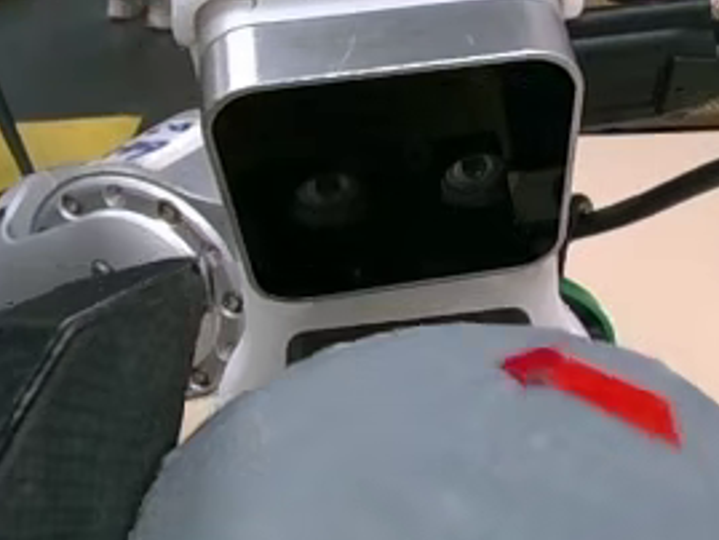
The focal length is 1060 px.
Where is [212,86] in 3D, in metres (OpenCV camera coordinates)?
(-0.015, -0.019, 0.115)

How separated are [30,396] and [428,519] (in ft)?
0.09

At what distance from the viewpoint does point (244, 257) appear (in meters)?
0.14

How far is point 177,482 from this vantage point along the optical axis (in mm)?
85

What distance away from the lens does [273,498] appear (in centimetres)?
8.1

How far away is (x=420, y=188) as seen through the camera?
0.13 meters

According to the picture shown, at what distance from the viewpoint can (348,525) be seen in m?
0.08

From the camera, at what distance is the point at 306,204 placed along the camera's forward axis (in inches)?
5.05

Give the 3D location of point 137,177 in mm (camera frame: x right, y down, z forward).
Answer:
(-50, -21, 254)

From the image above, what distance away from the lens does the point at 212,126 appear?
116 millimetres

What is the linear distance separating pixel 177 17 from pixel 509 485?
0.07m

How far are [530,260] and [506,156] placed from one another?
22 millimetres

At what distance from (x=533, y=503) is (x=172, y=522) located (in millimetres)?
27

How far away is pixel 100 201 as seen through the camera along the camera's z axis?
25.5 cm

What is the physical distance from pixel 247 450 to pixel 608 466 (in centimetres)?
2.9

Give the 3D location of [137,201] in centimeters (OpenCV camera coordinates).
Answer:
(-4.9, -1.6, 25.3)

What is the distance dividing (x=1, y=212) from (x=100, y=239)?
0.03m

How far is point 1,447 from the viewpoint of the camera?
6.6 cm
